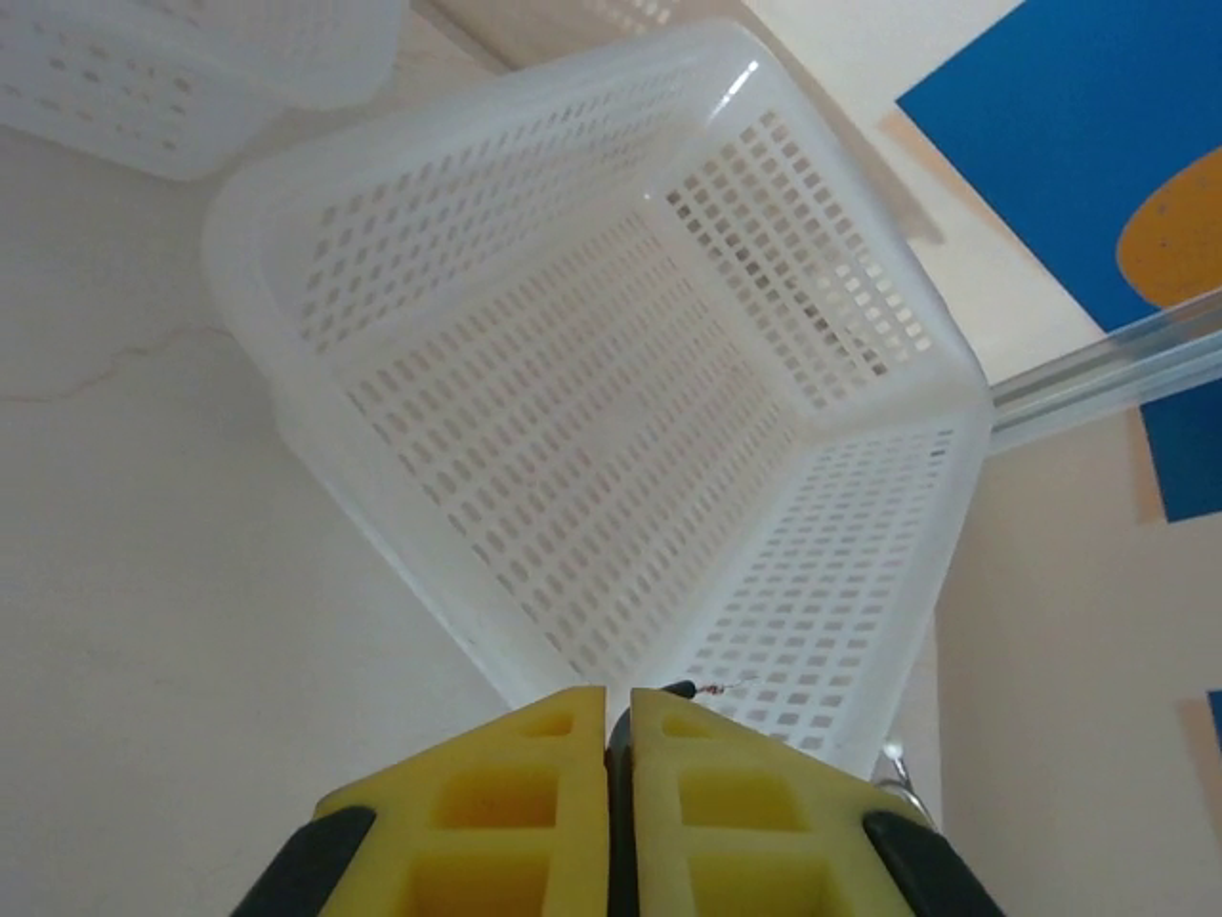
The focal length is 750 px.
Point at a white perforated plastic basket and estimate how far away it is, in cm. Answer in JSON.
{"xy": [587, 323], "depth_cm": 38.8}
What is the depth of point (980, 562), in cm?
57.8
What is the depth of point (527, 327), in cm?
36.3
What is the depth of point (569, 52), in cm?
44.9
